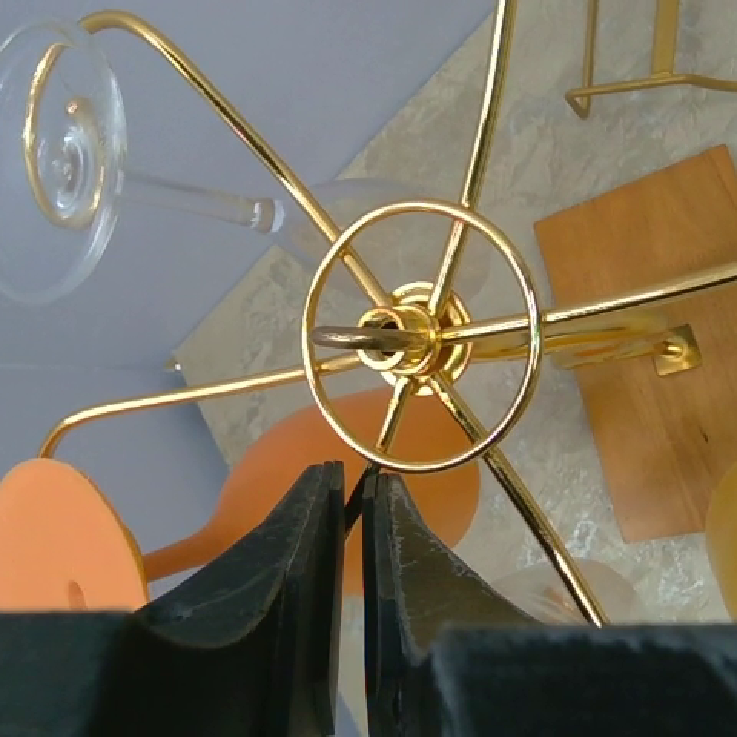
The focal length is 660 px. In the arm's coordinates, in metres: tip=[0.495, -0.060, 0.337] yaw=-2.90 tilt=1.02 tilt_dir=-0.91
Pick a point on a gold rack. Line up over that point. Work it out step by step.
Gold rack: at (415, 338)
Spot straight below the gripper: (650, 437)
Gap right in the image ≈ 0.017 m (as if seen from straight overhead; perspective puts the point's pixel left of the landing spot)
Gap up in the image ≈ 0.031 m
Image right, in the arm's axes = (cos(yaw), sin(yaw)) = (cos(-2.90), sin(-2.90)) = (-0.971, -0.239)
Image up, in the arm's axes = (-sin(yaw), cos(yaw)) = (0.239, -0.971)
Move = gap right × image right + gap up × image up = 0.017 × (-0.971, -0.239) + 0.031 × (0.239, -0.971) = (-0.009, -0.034) m
Goal = tip + move = (0.495, -0.060) + (-0.009, -0.034) = (0.486, -0.094) m
Length of the move = √((-0.009)² + (-0.034)²) = 0.035 m
Lined up before the move (within 0.02 m)? 0.035 ≥ 0.02, so no
